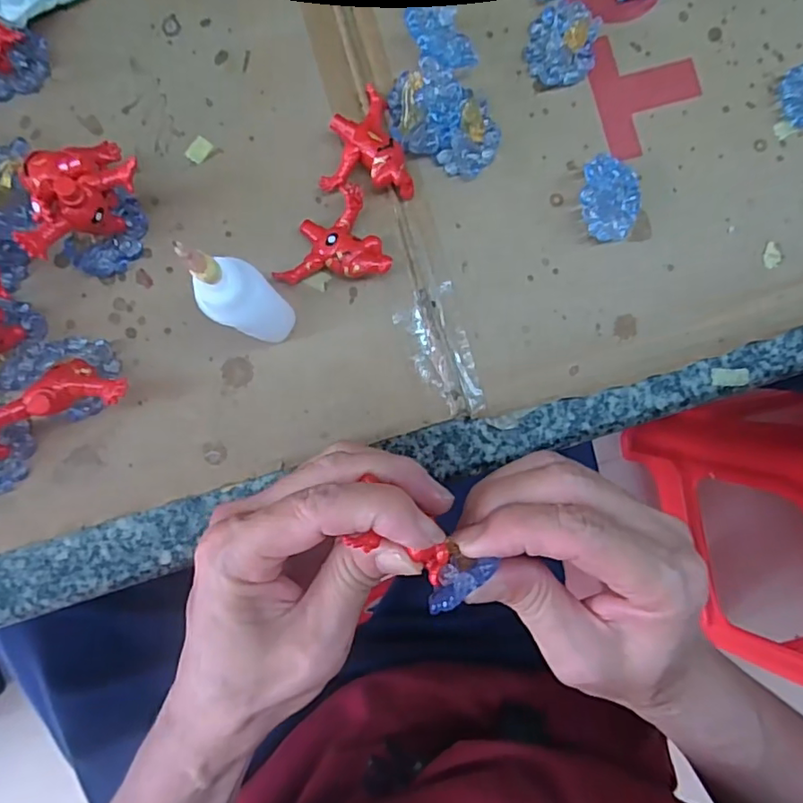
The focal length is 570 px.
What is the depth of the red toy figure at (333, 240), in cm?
24.4
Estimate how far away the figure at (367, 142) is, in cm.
24.6
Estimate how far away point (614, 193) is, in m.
0.25
